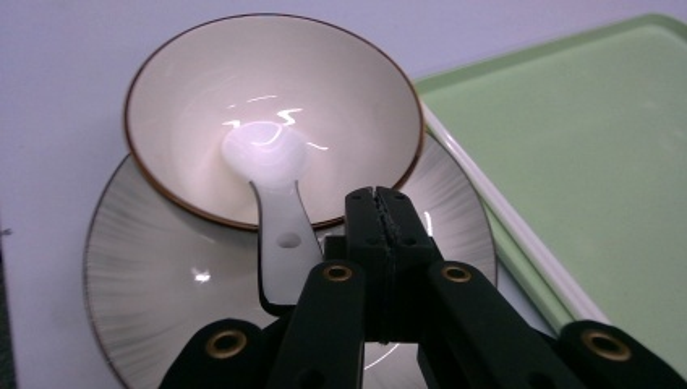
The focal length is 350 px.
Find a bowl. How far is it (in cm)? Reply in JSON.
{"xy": [279, 68], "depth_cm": 17.7}
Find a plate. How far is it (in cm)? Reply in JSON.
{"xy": [170, 263], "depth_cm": 16.2}
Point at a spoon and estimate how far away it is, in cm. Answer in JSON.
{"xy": [263, 145], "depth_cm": 18.1}
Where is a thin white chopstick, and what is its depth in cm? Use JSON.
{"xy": [580, 305], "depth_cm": 19.2}
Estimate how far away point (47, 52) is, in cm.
23.0
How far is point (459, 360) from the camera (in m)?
0.056
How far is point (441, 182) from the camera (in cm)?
19.8
